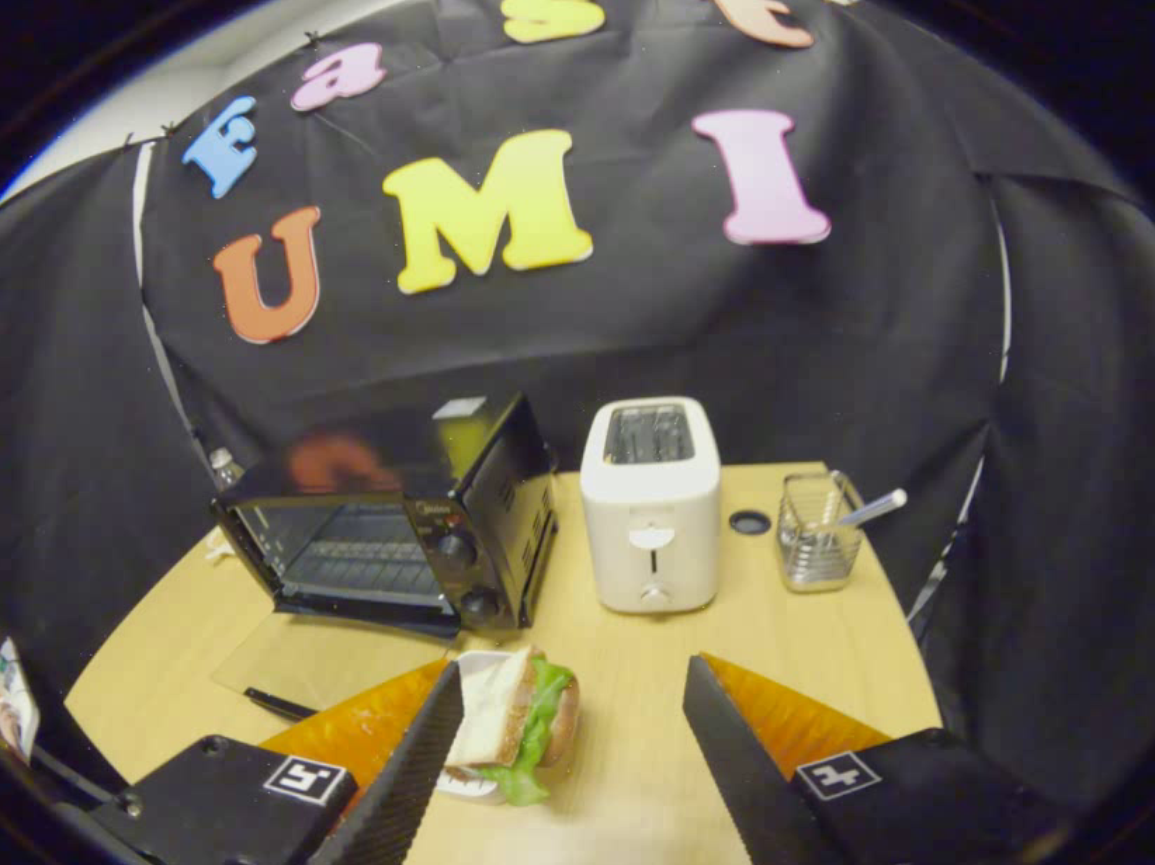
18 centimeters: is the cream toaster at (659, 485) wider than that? no
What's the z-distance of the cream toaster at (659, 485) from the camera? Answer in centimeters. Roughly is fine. ~38 centimeters
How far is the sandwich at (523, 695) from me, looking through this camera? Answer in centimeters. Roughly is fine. ~25 centimeters
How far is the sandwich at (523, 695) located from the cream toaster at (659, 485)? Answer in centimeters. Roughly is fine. ~23 centimeters
